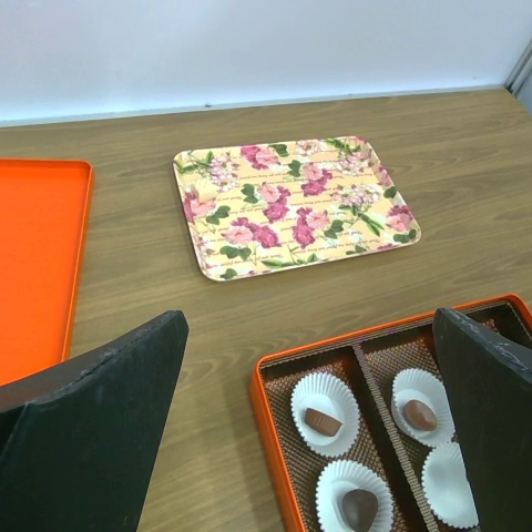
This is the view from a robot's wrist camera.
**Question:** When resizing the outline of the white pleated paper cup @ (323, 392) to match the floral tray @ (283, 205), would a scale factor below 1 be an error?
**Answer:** Yes.

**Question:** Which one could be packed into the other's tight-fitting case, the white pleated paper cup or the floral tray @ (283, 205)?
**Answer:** The white pleated paper cup.

